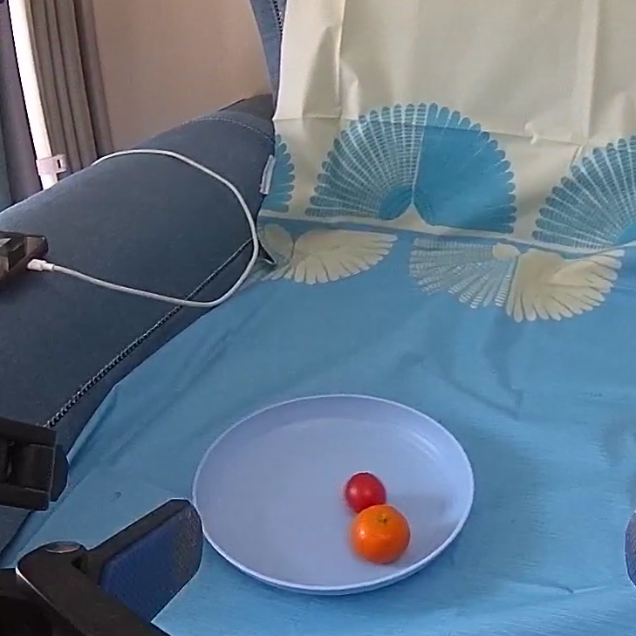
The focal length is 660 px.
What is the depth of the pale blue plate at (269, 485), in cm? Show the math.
Real size ≈ 19.5 cm
Opposite edges: (193, 494), (473, 494)
Apparent size = 473 - 193 = 280 px
Distance = focal length × real size / apparent size = 660 × 19.5 / 280 = 46.0 cm
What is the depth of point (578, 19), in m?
0.668
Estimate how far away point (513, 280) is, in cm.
71.2
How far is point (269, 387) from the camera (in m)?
0.570
